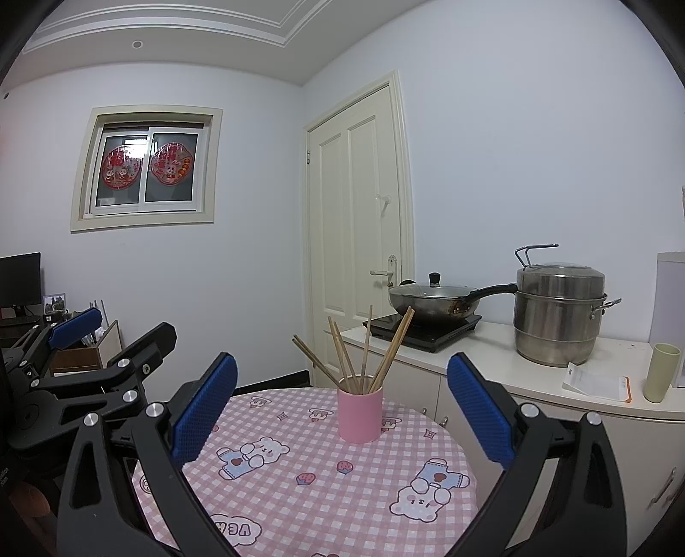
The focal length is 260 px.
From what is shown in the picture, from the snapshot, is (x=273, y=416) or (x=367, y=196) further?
(x=367, y=196)

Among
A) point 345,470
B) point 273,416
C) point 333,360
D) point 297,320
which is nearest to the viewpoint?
point 345,470

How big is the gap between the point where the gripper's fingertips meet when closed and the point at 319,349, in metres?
1.87

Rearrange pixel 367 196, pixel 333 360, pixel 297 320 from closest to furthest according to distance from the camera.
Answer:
1. pixel 367 196
2. pixel 333 360
3. pixel 297 320

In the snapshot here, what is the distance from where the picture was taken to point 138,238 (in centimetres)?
127.5

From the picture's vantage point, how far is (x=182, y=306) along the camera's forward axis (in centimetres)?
147.7

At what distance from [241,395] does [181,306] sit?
1.19 meters

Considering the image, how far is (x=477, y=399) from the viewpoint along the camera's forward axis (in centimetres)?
8.7

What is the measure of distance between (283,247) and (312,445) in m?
1.63

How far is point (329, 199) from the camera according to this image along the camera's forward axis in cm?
171.2

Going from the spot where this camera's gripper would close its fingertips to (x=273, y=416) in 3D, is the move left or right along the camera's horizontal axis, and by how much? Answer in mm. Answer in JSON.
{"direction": "left", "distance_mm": 145}

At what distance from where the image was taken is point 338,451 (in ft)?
1.29

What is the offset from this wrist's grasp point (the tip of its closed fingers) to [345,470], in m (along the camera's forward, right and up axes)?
(0.212, 0.006, -0.266)

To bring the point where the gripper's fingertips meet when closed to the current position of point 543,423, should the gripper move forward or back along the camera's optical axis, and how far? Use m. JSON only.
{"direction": "back", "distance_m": 0.071}

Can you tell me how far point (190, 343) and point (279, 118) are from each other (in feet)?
5.90

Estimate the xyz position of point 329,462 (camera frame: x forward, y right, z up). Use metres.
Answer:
(0.364, -0.020, -0.302)

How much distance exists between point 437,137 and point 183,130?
1678 mm

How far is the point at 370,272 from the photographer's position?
57.33 inches

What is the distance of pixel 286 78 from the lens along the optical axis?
1742 millimetres

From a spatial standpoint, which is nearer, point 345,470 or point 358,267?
point 345,470

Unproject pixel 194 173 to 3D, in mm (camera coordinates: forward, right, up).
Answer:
(1536, -1023, 739)

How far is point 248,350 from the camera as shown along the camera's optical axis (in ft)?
5.81

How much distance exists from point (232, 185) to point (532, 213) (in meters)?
1.73

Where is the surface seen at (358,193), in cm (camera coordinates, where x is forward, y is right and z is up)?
(148.4, 10.1, 49.7)

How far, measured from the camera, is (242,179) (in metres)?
1.67

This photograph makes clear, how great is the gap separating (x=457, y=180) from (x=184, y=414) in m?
1.17

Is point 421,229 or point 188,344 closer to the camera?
point 421,229
